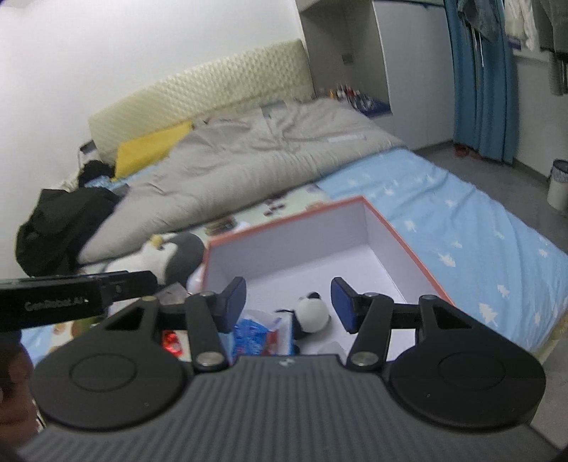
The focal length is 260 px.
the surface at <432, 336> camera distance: 0.06 m
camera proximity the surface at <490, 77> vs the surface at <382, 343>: The surface at <382, 343>
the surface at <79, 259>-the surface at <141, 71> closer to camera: The surface at <79, 259>
